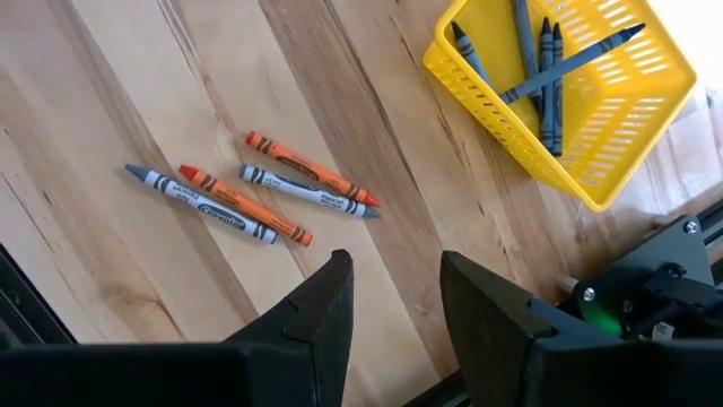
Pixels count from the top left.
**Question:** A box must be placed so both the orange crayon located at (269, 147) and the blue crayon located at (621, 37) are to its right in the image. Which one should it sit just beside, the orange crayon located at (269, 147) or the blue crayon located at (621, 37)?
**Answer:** the orange crayon

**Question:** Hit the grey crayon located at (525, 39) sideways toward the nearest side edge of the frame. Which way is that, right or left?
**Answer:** right

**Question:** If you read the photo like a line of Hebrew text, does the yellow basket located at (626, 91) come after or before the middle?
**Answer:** before

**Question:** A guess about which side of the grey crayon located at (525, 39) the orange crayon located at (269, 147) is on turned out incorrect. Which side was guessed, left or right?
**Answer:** right

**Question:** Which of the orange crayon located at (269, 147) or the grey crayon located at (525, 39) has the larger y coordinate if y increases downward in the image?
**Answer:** the orange crayon

